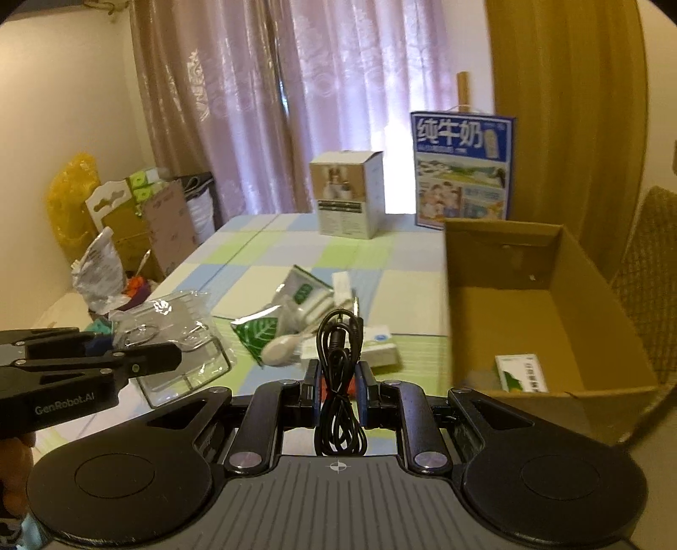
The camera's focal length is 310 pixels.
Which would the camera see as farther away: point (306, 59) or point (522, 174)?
Point (306, 59)

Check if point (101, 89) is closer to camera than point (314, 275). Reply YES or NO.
NO

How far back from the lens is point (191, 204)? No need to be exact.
149 centimetres

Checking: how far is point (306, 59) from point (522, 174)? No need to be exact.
119 centimetres

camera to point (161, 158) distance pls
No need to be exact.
170 centimetres

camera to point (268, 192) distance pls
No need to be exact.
169 centimetres

